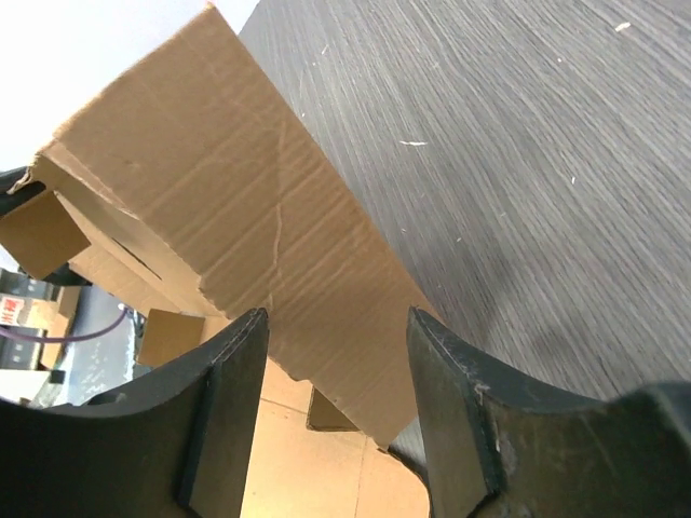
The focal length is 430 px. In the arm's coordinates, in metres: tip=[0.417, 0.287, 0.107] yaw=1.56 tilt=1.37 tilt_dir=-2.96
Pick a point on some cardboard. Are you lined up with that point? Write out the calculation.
Cardboard: pixel (188, 173)
Going straight down, the gripper lands at: (365, 324)
Offset right in the picture: about 0.000 m
Offset up in the picture: about 0.029 m
Picture right, in the arm's axes = (cos(yaw), sin(yaw)) = (cos(1.56), sin(1.56)) = (0.011, 1.000)
Picture up, in the arm's axes = (-sin(yaw), cos(yaw)) = (-1.000, 0.011)
Move = offset right * picture right + offset up * picture up = 0.000 * (0.011, 1.000) + 0.029 * (-1.000, 0.011) = (-0.029, 0.000) m
Goal = tip + move = (0.417, 0.287) + (-0.029, 0.000) = (0.388, 0.287) m
Length of the move = sqrt((-0.029)^2 + 0.000^2) = 0.029 m
Lined up (within 0.02 m)? 0.029 >= 0.02, so no
